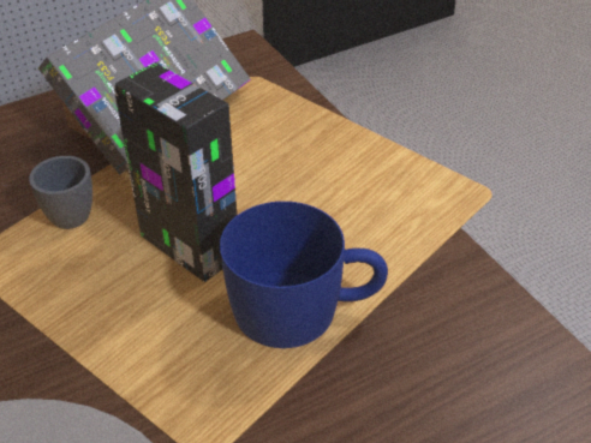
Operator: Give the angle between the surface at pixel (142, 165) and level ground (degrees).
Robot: 90
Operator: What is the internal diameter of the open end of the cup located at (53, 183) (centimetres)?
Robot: 4.0
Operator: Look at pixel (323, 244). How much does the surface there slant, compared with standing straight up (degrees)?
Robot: 3
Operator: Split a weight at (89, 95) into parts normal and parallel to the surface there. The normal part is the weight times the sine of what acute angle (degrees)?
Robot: 47
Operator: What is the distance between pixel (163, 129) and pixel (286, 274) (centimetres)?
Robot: 14.9
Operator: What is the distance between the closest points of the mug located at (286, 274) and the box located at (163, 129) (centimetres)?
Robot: 1.9
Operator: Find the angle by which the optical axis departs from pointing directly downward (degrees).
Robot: 47
